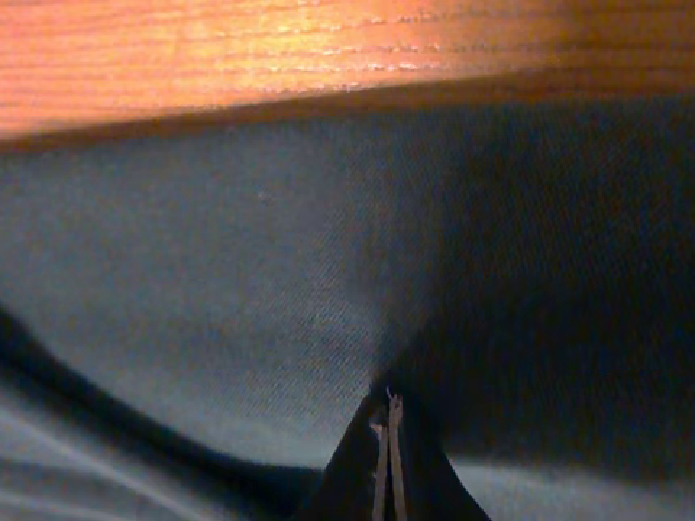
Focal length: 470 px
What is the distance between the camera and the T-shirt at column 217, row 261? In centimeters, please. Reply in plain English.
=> About 11.5 cm from the camera.
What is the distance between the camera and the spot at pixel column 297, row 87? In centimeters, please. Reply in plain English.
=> About 10.8 cm from the camera.
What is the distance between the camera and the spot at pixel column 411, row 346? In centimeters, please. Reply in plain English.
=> About 10.2 cm from the camera.
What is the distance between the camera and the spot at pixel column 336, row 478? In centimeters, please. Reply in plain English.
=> About 6.2 cm from the camera.
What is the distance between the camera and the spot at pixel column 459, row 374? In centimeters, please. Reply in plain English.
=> About 10.0 cm from the camera.
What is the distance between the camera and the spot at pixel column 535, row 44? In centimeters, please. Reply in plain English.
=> About 8.7 cm from the camera.
